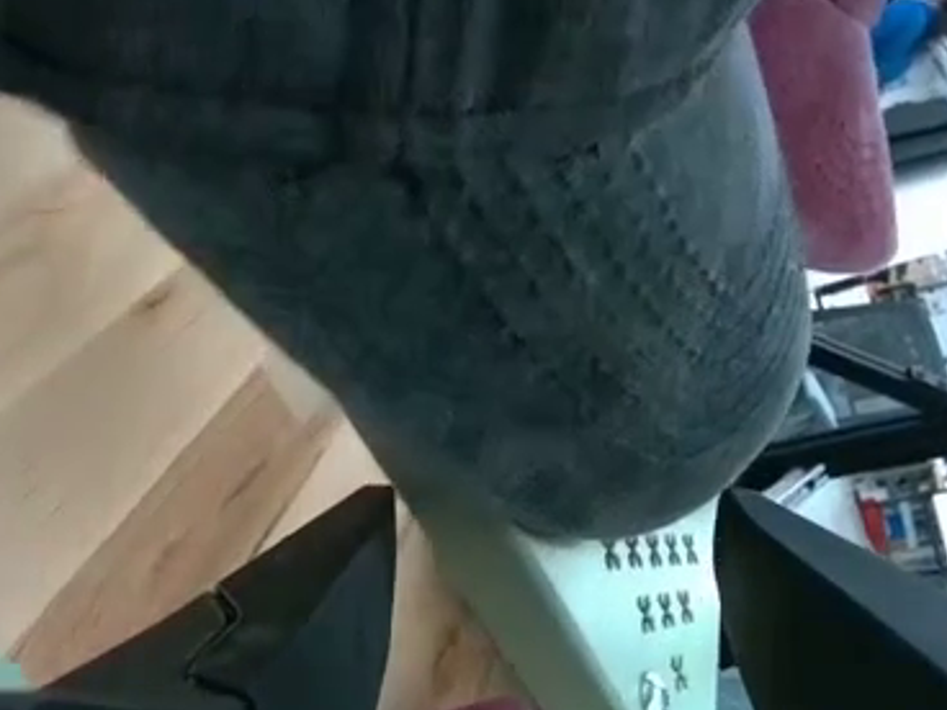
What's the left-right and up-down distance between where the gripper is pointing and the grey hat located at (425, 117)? Left: 1.4 cm, up: 5.3 cm
